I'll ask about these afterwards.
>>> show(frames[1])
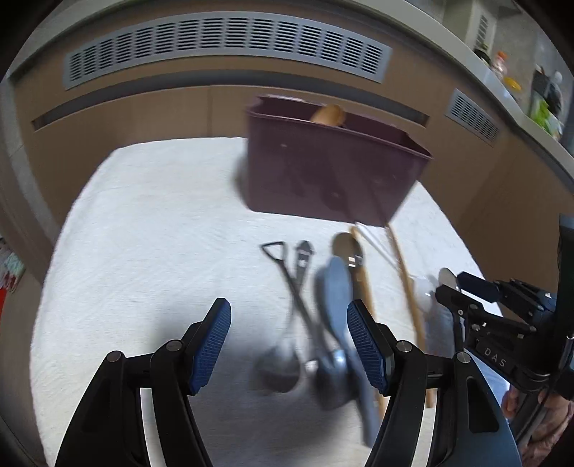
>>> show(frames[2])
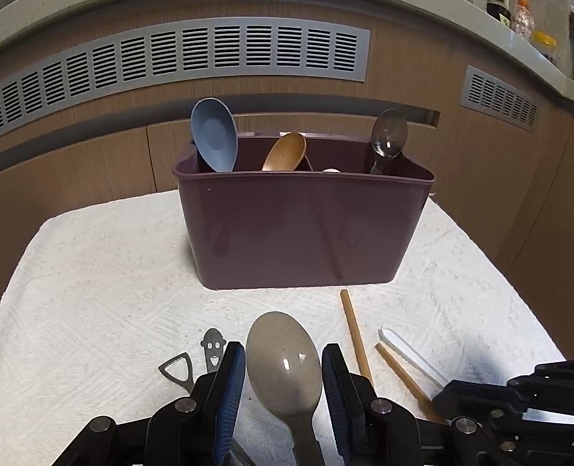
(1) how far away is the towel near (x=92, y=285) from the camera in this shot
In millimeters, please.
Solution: 220 millimetres.
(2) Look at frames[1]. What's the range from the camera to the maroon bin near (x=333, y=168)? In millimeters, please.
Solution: 187 millimetres.
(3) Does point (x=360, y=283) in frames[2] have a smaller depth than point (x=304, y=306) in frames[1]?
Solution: No.
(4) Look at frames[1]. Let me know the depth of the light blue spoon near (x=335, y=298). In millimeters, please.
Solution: 154 millimetres.
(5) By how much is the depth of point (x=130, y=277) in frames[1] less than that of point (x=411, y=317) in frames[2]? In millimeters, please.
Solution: 66 millimetres.
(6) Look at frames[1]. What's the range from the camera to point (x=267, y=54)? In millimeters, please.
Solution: 242 millimetres.
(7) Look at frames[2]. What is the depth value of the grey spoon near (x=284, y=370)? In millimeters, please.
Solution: 109 millimetres.
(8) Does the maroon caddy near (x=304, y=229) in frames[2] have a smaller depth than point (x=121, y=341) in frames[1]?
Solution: No.
